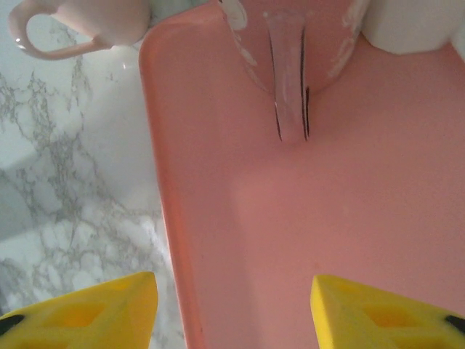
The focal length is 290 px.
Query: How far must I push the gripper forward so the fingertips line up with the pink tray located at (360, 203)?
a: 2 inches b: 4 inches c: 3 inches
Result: b: 4 inches
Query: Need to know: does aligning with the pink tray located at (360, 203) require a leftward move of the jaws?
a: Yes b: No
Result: b: No
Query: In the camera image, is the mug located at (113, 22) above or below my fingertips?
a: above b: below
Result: a: above
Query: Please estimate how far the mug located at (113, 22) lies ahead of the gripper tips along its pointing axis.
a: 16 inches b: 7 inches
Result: b: 7 inches
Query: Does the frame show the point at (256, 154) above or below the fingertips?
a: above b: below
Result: a: above
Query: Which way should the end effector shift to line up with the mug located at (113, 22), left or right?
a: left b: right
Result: a: left
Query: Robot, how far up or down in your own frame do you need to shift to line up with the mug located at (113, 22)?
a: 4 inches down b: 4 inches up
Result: b: 4 inches up
